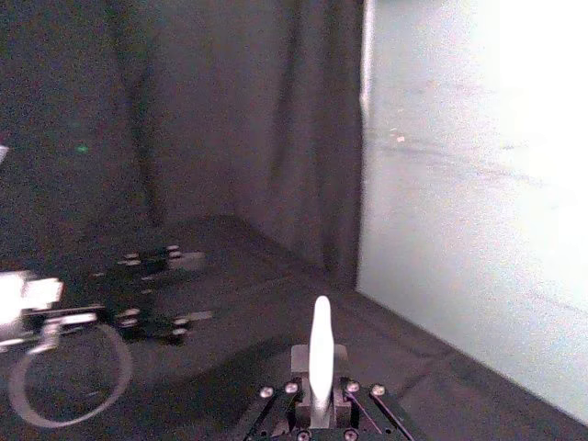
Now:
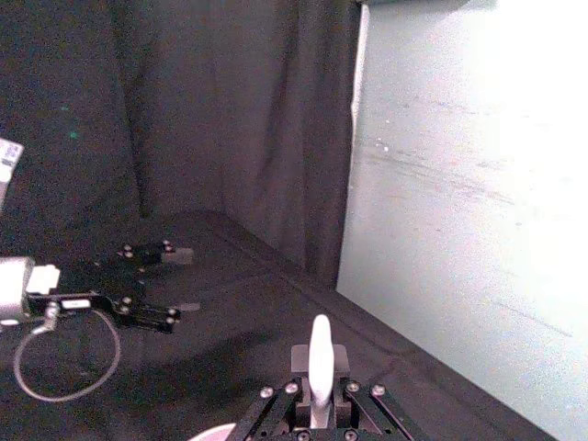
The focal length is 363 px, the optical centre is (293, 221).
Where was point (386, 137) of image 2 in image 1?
[399, 126]
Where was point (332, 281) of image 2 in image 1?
[351, 281]
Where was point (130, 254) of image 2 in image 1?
[134, 262]
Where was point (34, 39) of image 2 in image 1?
[31, 48]
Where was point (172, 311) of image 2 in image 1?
[181, 322]
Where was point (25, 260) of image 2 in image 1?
[21, 274]
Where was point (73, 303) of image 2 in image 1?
[76, 318]
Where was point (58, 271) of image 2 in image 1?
[58, 284]
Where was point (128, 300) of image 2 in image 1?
[132, 312]
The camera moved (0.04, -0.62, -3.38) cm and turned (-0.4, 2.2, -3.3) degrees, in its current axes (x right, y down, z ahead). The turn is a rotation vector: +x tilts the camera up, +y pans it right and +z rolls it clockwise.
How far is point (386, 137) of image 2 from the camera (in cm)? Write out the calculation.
In image 1: (399, 126)
Lens distortion: small
Corrected for the turn = (399, 126) rotated by (0.4, -2.2, 3.3) degrees = (390, 130)
Parallax in y = 130 - 137 = -7 px, too small to triangulate
Depth by eye ~ 82.0 cm
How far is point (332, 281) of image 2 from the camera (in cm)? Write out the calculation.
In image 1: (351, 281)
Lens distortion: small
Corrected for the turn = (351, 281) rotated by (0.4, -2.2, 3.3) degrees = (333, 281)
Parallax in x = 333 - 332 = 1 px, too small to triangulate
Depth by eye ~ 101.2 cm
